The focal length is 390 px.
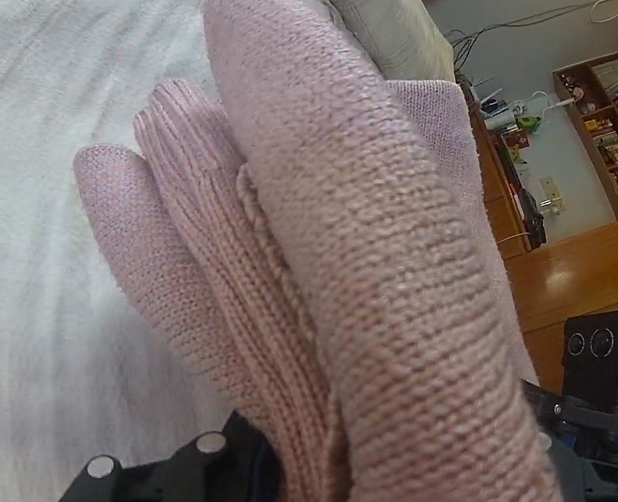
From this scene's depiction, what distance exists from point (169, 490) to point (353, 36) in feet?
3.162

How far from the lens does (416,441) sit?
5.7cm

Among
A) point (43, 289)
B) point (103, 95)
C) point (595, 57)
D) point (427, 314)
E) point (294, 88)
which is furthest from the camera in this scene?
point (595, 57)

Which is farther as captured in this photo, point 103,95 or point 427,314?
point 103,95

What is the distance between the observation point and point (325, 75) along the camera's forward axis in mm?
81

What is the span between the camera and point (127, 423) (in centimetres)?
17.2

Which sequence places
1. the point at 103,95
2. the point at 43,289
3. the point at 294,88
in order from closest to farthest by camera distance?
the point at 294,88, the point at 43,289, the point at 103,95

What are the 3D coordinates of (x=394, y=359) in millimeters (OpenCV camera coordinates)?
(14, 18, 61)

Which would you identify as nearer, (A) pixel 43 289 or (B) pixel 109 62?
(A) pixel 43 289

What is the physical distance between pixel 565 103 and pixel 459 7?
1.005m

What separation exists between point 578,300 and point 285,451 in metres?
1.863

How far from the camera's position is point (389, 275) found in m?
0.065

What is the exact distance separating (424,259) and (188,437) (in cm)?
19.1

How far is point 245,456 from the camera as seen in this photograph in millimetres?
84

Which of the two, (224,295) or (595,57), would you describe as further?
(595,57)

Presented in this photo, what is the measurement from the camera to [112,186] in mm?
107

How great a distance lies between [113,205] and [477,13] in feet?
7.405

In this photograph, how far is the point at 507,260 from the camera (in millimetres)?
1694

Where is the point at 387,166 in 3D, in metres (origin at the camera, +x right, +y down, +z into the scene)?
(0.015, -0.016, 0.072)

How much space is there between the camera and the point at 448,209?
6.9 centimetres

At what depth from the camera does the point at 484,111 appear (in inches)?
87.09

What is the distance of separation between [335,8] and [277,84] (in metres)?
0.882

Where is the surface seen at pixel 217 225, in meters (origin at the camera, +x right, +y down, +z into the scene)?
(-0.024, -0.007, 0.098)
